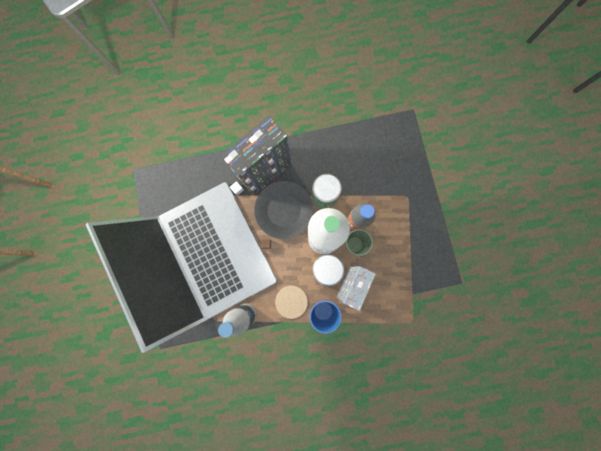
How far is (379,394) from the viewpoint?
1.620 metres

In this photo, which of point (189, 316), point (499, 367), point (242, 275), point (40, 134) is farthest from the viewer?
point (40, 134)

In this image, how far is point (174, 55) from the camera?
6.222ft

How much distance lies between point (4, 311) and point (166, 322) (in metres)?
1.578

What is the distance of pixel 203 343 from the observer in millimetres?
1674

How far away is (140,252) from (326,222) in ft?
1.667

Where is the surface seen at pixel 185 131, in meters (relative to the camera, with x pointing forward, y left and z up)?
(1.831, 0.652, 0.529)

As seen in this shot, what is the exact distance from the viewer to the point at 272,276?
2.943ft

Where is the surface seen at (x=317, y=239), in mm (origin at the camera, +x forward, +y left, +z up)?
(670, -35, -29)

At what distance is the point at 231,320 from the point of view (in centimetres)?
70.0

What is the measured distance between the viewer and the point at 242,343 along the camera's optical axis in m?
1.669

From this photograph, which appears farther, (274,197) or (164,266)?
(274,197)

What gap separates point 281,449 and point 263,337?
53.7cm

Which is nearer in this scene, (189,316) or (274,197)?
(189,316)

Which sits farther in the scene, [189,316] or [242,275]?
[242,275]

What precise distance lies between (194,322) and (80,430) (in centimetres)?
138.5

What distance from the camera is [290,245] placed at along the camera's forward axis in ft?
3.017

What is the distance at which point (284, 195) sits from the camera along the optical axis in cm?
93.5

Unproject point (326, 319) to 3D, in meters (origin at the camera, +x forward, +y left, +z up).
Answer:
(0.886, -0.071, -0.256)

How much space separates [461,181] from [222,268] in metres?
1.429

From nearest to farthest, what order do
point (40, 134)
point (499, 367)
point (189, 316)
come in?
point (189, 316), point (499, 367), point (40, 134)

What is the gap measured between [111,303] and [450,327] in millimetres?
1770

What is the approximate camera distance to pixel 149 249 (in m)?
0.848
